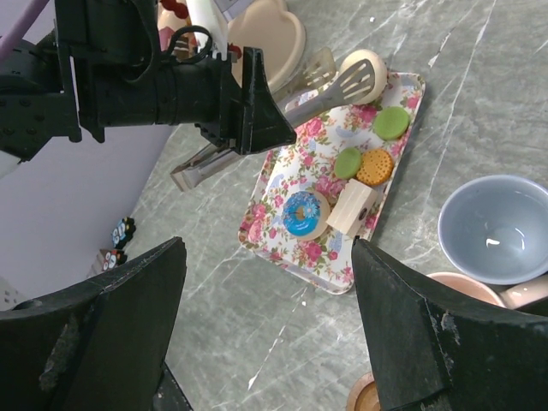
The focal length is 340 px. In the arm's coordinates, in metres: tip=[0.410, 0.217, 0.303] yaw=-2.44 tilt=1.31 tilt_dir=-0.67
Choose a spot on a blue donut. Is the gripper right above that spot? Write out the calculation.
Blue donut: pixel (301, 209)
Spot straight below the gripper: (435, 296)
Error right in the image: about -0.146 m
Error up in the image: about 0.120 m
Image right, in the arm's axes = (cos(yaw), sin(yaw)) = (cos(-2.44), sin(-2.44)) = (-0.764, -0.645)
Image up, in the arm's axes = (-sin(yaw), cos(yaw)) = (0.645, -0.764)
Move = error right * image right + error up * image up = -0.146 * (-0.764, -0.645) + 0.120 * (0.645, -0.764) = (0.189, 0.002) m
Goal = tip + move = (0.410, 0.217) + (0.189, 0.002) = (0.599, 0.219) m
Length of the move = sqrt(0.189^2 + 0.002^2) = 0.189 m
Lined up (within 0.02 m)? 0.189 >= 0.02, so no
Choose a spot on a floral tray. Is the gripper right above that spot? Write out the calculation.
Floral tray: pixel (301, 166)
Spot straight below the gripper: (435, 296)
Error right in the image: about -0.159 m
Error up in the image: about 0.199 m
Image right, in the arm's axes = (cos(yaw), sin(yaw)) = (cos(-2.44), sin(-2.44)) = (-0.764, -0.645)
Image up, in the arm's axes = (-sin(yaw), cos(yaw)) = (0.645, -0.764)
Move = error right * image right + error up * image up = -0.159 * (-0.764, -0.645) + 0.199 * (0.645, -0.764) = (0.250, -0.049) m
Goal = tip + move = (0.410, 0.217) + (0.250, -0.049) = (0.660, 0.168) m
Length of the move = sqrt(0.250^2 + (-0.049)^2) = 0.255 m
Lined up (within 0.02 m)? 0.255 >= 0.02, so no
